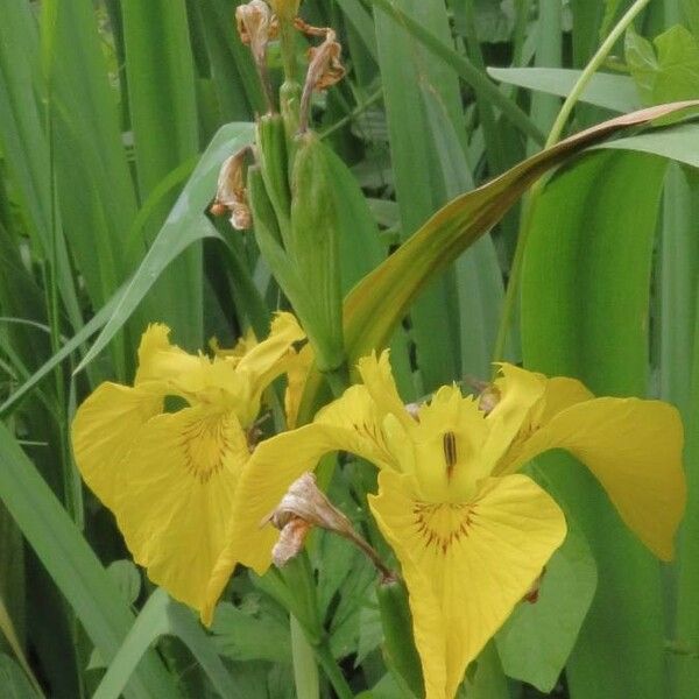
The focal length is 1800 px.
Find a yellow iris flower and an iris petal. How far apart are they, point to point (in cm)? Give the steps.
Yellow iris flower: pixel (470, 493), depth ≈ 32.8 cm
Iris petal: pixel (181, 495), depth ≈ 35.9 cm
Difference in the image plane ≈ 5.6 cm
Depth difference = 35.9 − 32.8 = 3.1 cm
Total distance = √(difference in the image plane² + depth difference²) = √(5.6² + 3.1²) = 6.4 cm
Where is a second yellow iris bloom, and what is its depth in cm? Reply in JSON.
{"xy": [178, 449], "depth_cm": 36.3}
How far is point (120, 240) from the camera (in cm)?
49.7
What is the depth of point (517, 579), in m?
0.30
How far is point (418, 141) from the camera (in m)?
0.48
